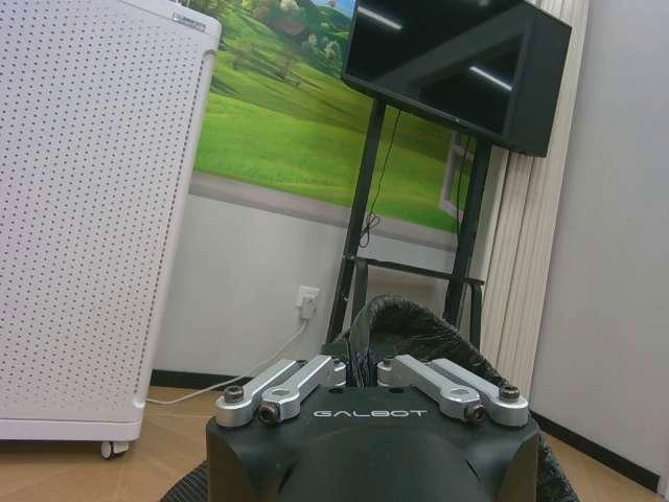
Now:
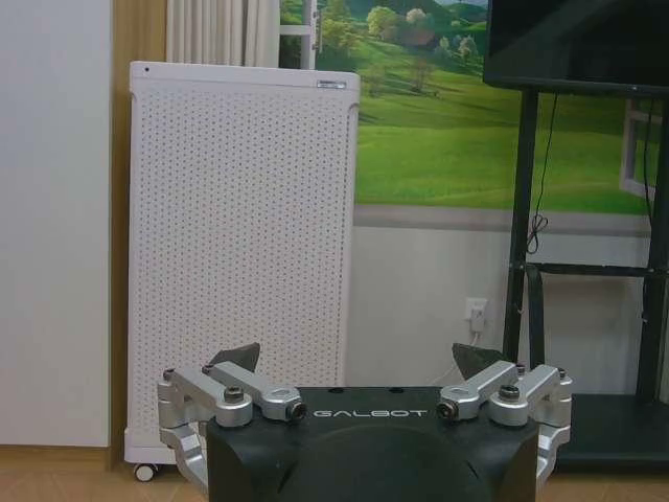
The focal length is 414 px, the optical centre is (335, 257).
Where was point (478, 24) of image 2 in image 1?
[344, 33]
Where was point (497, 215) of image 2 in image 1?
[337, 211]
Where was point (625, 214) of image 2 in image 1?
[440, 230]
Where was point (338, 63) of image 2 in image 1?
hidden
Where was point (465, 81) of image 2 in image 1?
[326, 80]
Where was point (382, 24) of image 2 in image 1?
[255, 2]
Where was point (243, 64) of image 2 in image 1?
out of view
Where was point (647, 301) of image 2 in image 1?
[447, 304]
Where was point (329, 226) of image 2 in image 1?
[164, 170]
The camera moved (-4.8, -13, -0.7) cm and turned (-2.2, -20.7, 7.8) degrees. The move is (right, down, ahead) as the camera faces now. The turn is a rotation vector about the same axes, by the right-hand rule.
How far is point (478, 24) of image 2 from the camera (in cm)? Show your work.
Same point in image 1: (344, 33)
Lens distortion: small
Without the rotation = (344, 33) rotated by (2.2, 20.7, -7.8) degrees = (467, -13)
Parallax in y = -13 - 24 = -37 px
Pixels from centre = -13 - 257 = -270 px
Depth = (focal length * move down - pixels from centre * move ahead) / parallax = (414 * (-13) - (-270) * (-0.7)) / (-37) = (-5382 - 189) / (-37) = -5571 / (-37) = 150.6 cm
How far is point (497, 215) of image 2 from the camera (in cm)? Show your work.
Same point in image 1: (337, 211)
Lens distortion: small
Without the rotation = (337, 211) rotated by (2.2, 20.7, -7.8) degrees = (485, 180)
Parallax in y = 180 - 215 = -35 px
Pixels from centre = 180 - 257 = -77 px
Depth = (focal length * move down - pixels from centre * move ahead) / parallax = (414 * (-13) - (-77) * (-0.7)) / (-35) = (-5382 - 53.9) / (-35) = -5435.9 / (-35) = 155.3 cm
